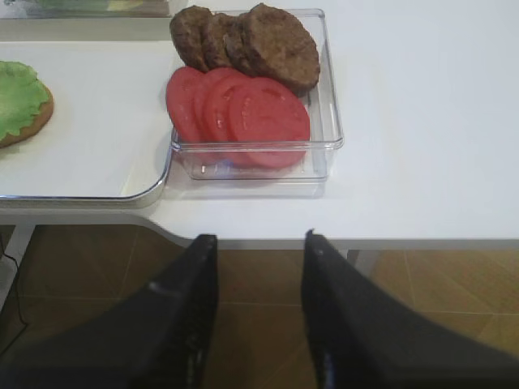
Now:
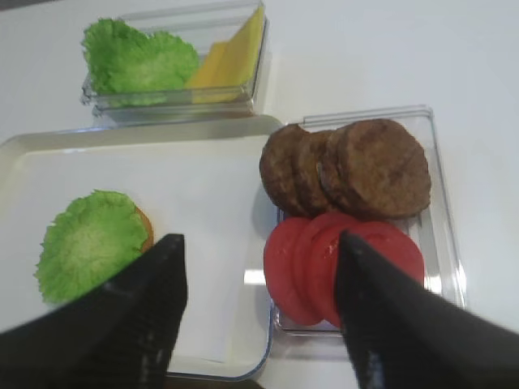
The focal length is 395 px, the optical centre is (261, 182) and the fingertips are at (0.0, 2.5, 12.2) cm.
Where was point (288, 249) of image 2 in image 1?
[190, 89]
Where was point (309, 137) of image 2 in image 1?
[218, 14]
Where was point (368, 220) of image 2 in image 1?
[266, 77]
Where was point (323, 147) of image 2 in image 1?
[231, 24]
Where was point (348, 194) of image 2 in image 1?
[249, 54]
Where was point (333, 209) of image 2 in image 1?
[236, 70]
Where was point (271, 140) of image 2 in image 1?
[183, 9]
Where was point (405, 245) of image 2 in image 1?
[296, 106]
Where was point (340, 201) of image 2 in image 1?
[242, 64]
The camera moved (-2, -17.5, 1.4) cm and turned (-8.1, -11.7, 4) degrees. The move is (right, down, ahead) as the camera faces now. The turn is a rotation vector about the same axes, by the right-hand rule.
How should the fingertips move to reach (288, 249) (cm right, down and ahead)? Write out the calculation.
In image 1: (190, 89)
Lens distortion: small
With the camera's turn undone = (190, 89) rotated by (8.1, 11.7, -4) degrees = (262, 32)
Shift in y = 32 − 249 = -217 px
Pixels from centre = 32 − 182 = -150 px
Depth = (focal length × move down − pixels from centre × move ahead) / shift = (395 × (-17.5) − (-150) × 1.4) / (-217) = (-6912.5 − (-210)) / (-217) = -6702.5 / (-217) = 30.9 cm
Right of the camera = (x − centre x) × depth / focal length = (288 − 261) × 30.9 / 395 = 2.1 cm
Down from the camera = (y − centre y) × depth / focal length = (249 − 182) × 30.9 / 395 = 5.2 cm
Offset = (right, down, depth) − fingertips = (2.1, 5.2, 30.9) − (0.0, 2.5, 12.2) = (2.1, 2.7, 18.7) cm
Would the fingertips close on that exact spot? no
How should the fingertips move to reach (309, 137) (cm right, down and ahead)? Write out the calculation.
In image 1: (218, 14)
Lens distortion: small
With the camera's turn undone = (218, 14) rotated by (8.1, 11.7, -4) degrees = (284, -55)
Shift in y = -55 − 137 = -192 px
Pixels from centre = -55 − 182 = -237 px
Depth = (focal length × move down − pixels from centre × move ahead) / shift = (395 × (-17.5) − (-237) × 1.4) / (-192) = (-6912.5 − (-331.8)) / (-192) = -6580.7 / (-192) = 34.3 cm
Right of the camera = (x − centre x) × depth / focal length = (309 − 261) × 34.3 / 395 = 4.2 cm
Down from the camera = (y − centre y) × depth / focal length = (137 − 182) × 34.3 / 395 = -3.9 cm
Offset = (right, down, depth) − fingertips = (4.2, -3.9, 34.3) − (0.0, 2.5, 12.2) = (4.2, -6.4, 22.1) cm
Would the fingertips close on that exact spot? no
